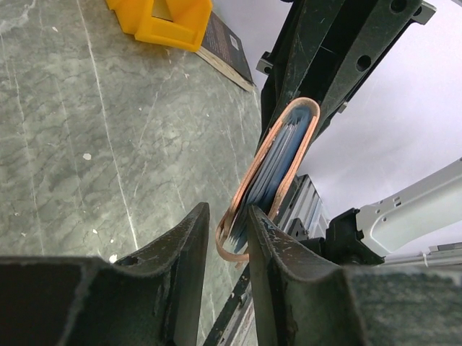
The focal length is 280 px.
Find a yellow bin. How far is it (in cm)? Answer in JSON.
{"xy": [140, 16], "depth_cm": 31.9}
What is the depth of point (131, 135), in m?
0.306
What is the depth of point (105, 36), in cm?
32.1
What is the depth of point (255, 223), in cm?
12.1
